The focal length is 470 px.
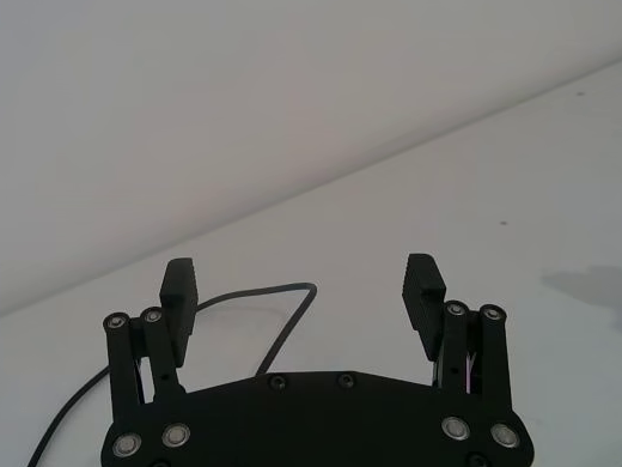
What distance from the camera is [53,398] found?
15.80 inches

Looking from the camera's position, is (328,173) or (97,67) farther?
(328,173)

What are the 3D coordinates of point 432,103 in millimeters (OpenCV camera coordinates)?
(162, -173, 642)

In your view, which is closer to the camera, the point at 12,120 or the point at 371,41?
the point at 12,120

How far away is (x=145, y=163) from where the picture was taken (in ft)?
1.576

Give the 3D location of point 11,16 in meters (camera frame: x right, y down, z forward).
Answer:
(-0.254, -0.185, 0.386)

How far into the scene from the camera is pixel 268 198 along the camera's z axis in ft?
1.863

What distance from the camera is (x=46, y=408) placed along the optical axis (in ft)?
1.287

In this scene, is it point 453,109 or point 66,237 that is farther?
point 453,109

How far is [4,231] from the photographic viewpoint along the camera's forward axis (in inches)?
17.14

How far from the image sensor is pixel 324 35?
533mm

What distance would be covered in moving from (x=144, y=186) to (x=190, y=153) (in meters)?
0.060

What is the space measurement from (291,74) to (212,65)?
0.301 feet

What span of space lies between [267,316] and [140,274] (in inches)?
6.89

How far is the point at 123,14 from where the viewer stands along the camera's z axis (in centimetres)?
42.8

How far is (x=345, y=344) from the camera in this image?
1.283ft

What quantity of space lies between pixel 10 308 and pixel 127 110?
239mm

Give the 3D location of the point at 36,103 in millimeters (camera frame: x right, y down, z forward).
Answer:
(-250, -119, 415)

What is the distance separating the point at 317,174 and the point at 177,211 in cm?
17.9

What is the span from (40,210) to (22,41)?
0.503 feet

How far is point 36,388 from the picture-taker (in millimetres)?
411
